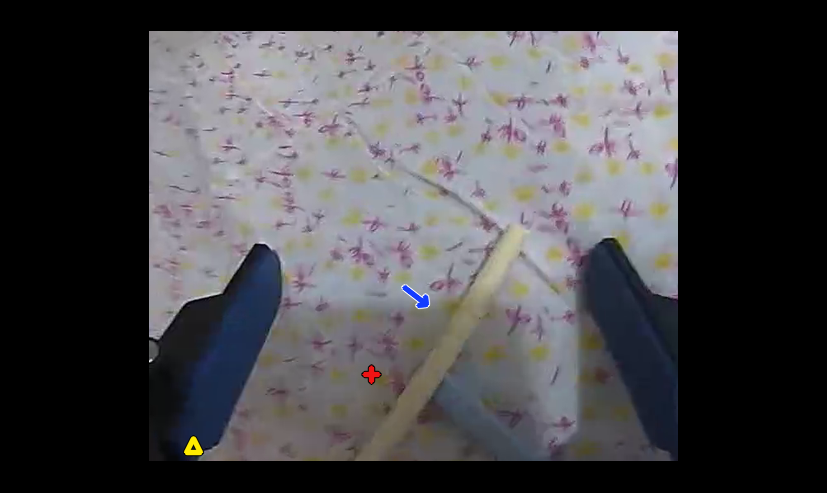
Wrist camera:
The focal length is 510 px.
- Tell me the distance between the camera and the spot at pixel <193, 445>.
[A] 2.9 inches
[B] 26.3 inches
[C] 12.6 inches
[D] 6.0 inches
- [A]
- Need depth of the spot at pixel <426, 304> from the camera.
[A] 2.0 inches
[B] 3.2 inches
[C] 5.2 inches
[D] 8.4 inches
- [C]
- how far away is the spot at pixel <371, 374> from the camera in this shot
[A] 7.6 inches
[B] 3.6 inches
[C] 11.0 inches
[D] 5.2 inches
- [D]
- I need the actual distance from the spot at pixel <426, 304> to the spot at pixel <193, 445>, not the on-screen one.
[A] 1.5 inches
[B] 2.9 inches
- [B]
